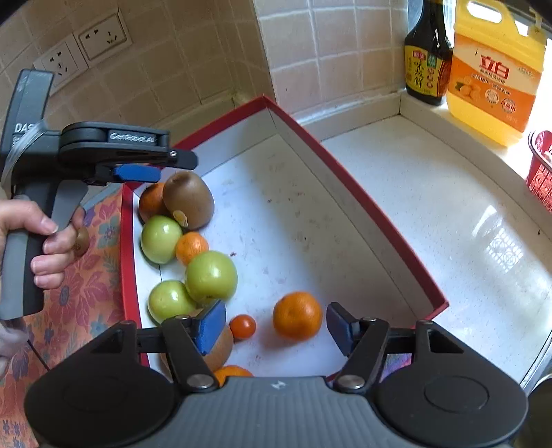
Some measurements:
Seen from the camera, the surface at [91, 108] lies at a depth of 33 centimeters.
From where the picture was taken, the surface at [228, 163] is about 34 centimeters away.
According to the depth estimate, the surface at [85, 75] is 28 centimeters from the camera.
